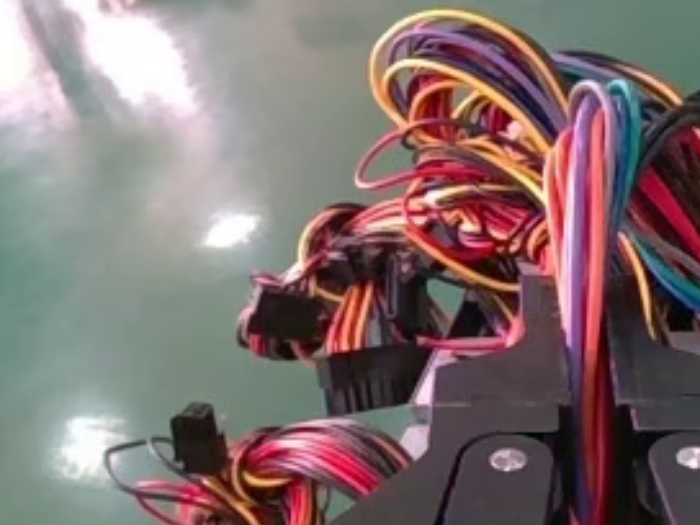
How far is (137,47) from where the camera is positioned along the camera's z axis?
3681 millimetres

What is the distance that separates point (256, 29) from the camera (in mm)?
3488

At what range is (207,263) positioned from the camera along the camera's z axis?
2.50 meters

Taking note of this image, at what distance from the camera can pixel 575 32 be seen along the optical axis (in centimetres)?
292.2

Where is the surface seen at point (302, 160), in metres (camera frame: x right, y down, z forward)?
(-0.103, -0.242, 2.745)

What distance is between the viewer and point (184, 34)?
11.940 feet

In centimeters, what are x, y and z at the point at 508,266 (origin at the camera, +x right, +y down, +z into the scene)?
(4.8, 0.1, 32.9)

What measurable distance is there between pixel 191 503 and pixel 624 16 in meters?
2.76

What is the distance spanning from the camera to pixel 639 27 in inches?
111.41

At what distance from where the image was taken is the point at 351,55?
3140mm

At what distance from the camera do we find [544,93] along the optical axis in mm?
286

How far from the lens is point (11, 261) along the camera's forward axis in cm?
280.1

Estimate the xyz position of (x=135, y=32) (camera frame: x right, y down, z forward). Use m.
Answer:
(-0.678, -0.745, 3.795)

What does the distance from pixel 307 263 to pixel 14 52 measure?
151.51 inches
